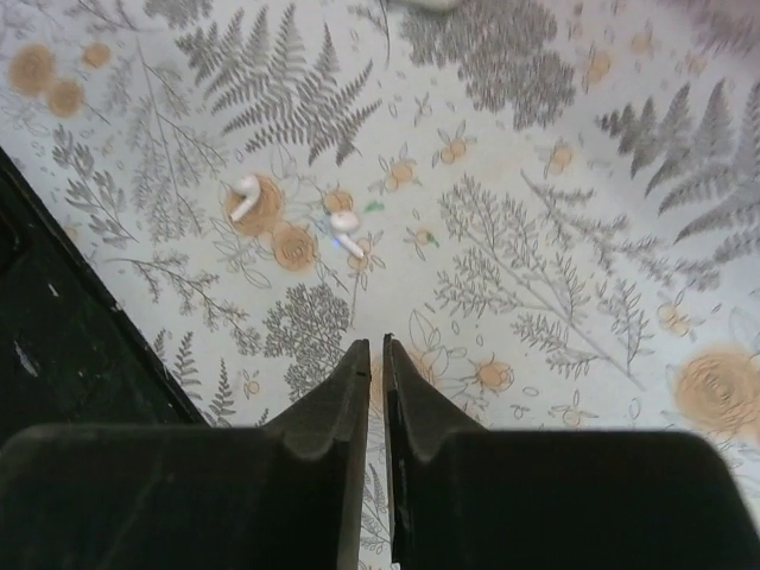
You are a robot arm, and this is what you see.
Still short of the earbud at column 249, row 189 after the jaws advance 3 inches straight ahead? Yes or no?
yes
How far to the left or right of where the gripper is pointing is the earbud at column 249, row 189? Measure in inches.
3.2 to the left
